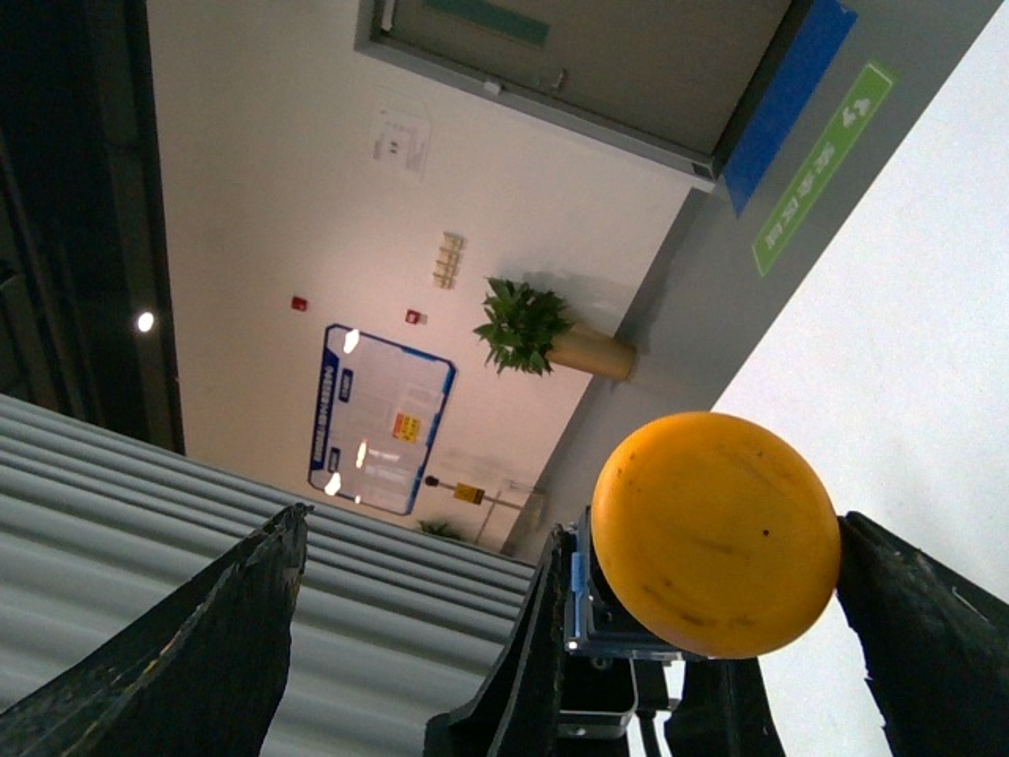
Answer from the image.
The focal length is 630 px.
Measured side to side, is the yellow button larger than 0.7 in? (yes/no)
yes

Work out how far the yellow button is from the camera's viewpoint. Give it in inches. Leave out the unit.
3.5

